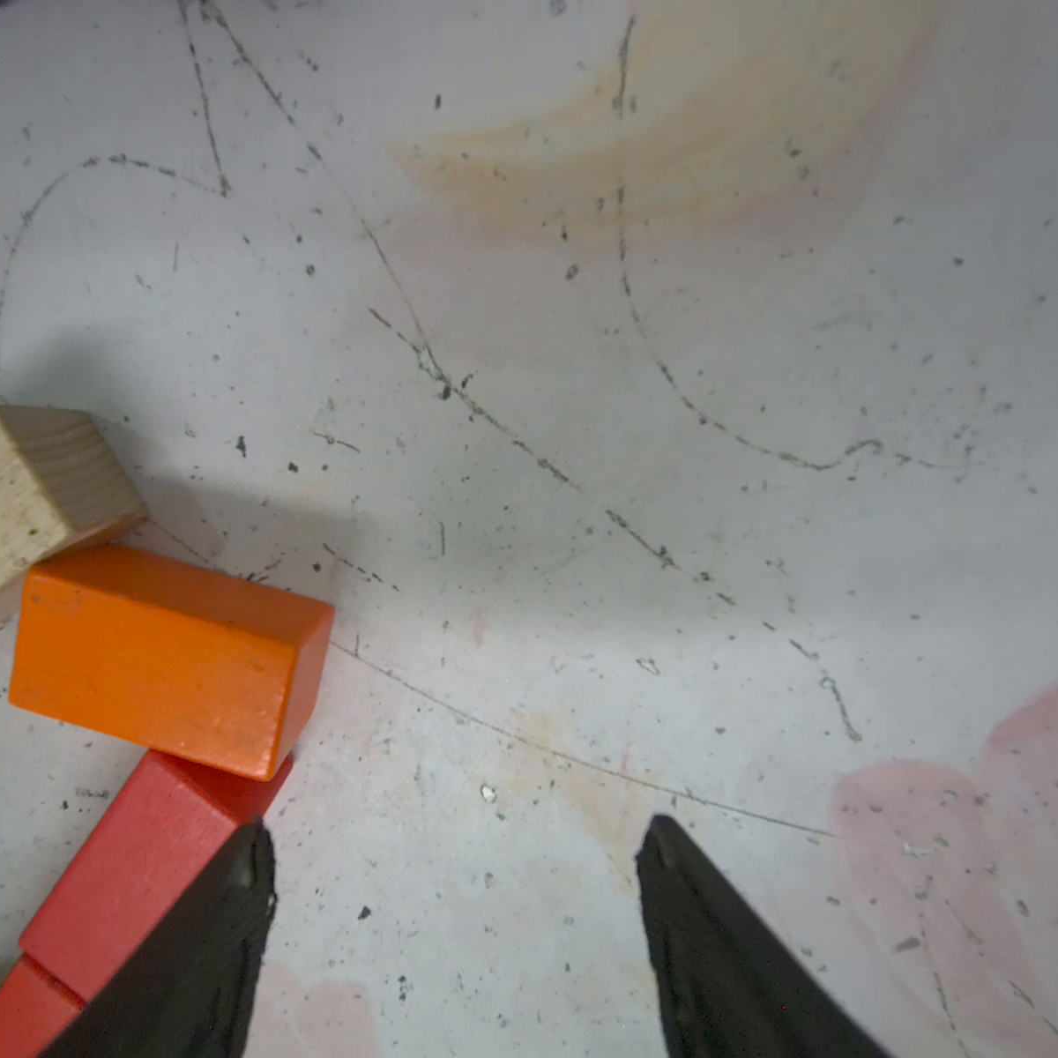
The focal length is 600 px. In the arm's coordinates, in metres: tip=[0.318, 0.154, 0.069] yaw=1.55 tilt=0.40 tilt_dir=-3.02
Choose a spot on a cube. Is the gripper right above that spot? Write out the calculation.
Cube: pixel (25, 490)
Going straight down, the gripper lands at: (465, 717)
Offset right in the image ≈ -0.090 m
Offset up in the image ≈ 0.053 m
Image right, in the arm's axes = (cos(yaw), sin(yaw)) = (cos(1.55), sin(1.55)) = (0.021, 1.000)
Image up, in the arm's axes = (-sin(yaw), cos(yaw)) = (-1.000, 0.021)
Move = offset right × image right + offset up × image up = -0.090 × (0.021, 1.000) + 0.053 × (-1.000, 0.021) = (-0.055, -0.089) m
Goal = tip + move = (0.318, 0.154) + (-0.055, -0.089) = (0.263, 0.065) m
Distance to move = √((-0.055)² + (-0.089)²) = 0.105 m
Lined up (within 0.02 m)? 0.105 ≥ 0.02, so no
